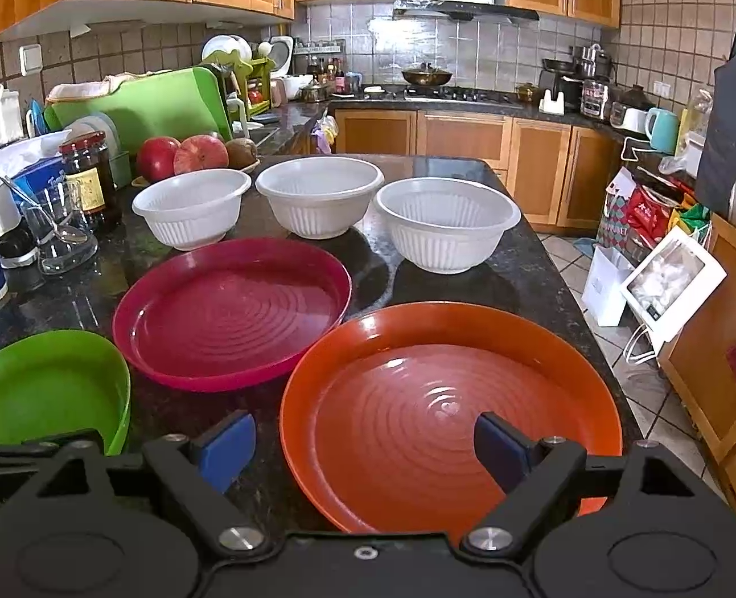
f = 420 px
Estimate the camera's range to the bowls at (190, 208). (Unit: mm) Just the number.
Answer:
337
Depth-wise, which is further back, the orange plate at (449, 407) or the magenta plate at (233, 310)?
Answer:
magenta plate
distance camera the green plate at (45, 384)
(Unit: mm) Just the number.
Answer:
225
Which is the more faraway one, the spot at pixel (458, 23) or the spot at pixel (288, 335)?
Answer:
spot at pixel (458, 23)
